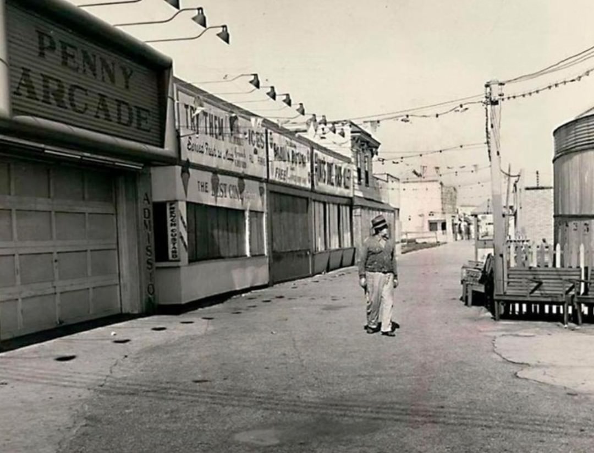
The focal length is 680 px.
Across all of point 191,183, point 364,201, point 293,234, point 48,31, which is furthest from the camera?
point 364,201

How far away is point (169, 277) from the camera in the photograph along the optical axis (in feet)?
47.0

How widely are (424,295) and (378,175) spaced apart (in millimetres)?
27243

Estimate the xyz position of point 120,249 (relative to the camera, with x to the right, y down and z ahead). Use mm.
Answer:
(-3545, 454, 13703)

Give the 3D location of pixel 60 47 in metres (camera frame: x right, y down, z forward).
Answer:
(-3.55, -2.70, 10.25)

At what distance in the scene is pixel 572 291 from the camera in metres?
11.9

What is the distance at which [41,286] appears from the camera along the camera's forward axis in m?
11.2

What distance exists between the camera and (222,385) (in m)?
7.55

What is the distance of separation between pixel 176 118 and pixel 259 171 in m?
5.61

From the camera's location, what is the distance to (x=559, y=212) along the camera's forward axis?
1831 cm

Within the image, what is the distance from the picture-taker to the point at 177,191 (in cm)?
1423

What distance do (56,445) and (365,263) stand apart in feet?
21.2

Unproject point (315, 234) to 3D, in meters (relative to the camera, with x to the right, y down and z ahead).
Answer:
(0.73, 0.32, 26.05)

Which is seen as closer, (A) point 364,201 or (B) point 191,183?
(B) point 191,183

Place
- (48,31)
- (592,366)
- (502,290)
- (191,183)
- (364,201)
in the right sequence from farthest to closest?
(364,201), (191,183), (502,290), (48,31), (592,366)

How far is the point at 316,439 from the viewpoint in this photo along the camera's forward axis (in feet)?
18.2

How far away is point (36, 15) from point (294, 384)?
6379 millimetres

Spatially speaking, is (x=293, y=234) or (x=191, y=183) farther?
(x=293, y=234)

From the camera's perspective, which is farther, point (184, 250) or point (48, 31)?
point (184, 250)

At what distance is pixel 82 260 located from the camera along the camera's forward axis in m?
12.5

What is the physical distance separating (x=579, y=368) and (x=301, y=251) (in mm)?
16263

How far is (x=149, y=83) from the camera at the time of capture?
1315 cm

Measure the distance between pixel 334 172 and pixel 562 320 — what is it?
17.8m
